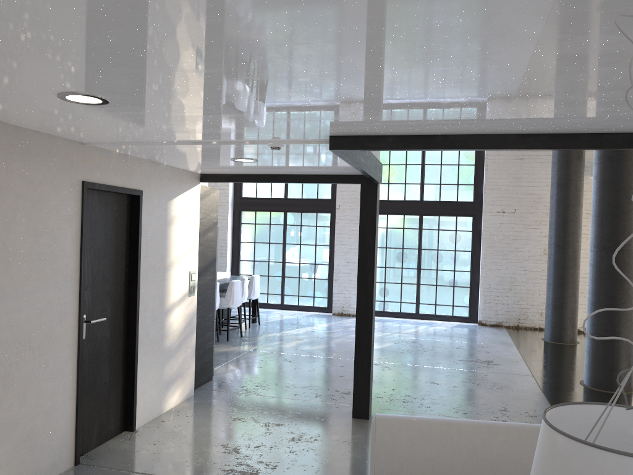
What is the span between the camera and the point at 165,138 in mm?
3552

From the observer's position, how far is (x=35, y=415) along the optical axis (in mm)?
3506

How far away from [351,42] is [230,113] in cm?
118

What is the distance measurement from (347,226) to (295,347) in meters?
4.10

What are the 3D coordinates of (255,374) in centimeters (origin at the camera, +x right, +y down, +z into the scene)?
(-73, 154, 659)

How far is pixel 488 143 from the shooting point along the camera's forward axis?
302 cm

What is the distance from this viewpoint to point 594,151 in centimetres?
661

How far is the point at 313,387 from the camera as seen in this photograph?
6.11 metres

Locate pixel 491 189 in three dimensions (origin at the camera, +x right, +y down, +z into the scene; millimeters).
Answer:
(3498, -1129, 10979)

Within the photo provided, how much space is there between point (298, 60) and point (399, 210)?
1000cm

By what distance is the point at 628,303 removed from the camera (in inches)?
249

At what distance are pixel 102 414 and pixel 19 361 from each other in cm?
111

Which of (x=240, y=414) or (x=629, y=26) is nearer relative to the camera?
(x=629, y=26)

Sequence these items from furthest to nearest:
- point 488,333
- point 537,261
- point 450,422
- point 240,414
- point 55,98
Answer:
point 537,261
point 488,333
point 240,414
point 450,422
point 55,98

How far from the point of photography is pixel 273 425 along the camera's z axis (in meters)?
4.86

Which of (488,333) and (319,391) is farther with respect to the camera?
(488,333)

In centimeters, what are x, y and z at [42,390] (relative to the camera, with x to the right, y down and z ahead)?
(-178, 94, 356)

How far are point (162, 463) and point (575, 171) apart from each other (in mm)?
8160

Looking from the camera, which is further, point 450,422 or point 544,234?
point 544,234

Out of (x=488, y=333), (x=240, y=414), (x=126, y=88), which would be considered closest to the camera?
(x=126, y=88)

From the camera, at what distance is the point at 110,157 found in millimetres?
4154

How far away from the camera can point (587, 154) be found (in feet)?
34.6

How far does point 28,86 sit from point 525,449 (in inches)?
110
